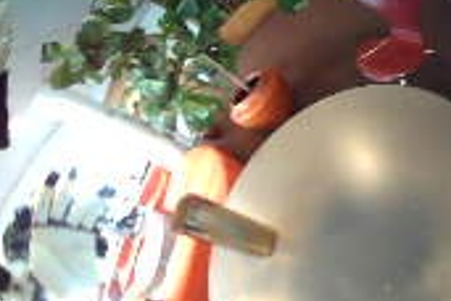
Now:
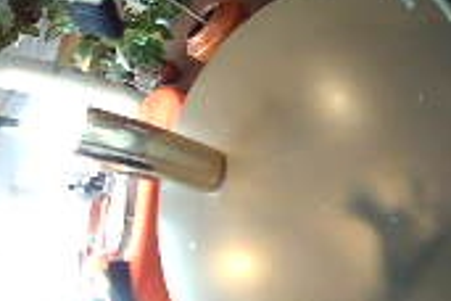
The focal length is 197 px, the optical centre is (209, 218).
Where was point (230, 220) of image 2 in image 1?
[278, 284]
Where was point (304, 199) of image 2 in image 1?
[333, 275]
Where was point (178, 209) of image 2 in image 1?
[232, 272]
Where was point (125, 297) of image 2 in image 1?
out of view
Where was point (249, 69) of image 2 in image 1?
[298, 167]
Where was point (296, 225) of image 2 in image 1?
[327, 292]
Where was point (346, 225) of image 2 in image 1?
[359, 295]
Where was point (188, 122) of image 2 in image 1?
[244, 198]
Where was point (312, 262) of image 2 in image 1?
out of view
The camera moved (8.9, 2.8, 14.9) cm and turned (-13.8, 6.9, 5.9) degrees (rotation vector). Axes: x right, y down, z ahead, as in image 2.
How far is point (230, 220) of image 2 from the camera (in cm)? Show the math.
Match in image 1: (278, 284)
Lens distortion: too large to triangulate
Depth by eye ≈ 37.4 cm
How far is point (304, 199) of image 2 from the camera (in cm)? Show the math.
Match in image 1: (333, 275)
Lens distortion: too large to triangulate
Depth by eye ≈ 26.3 cm
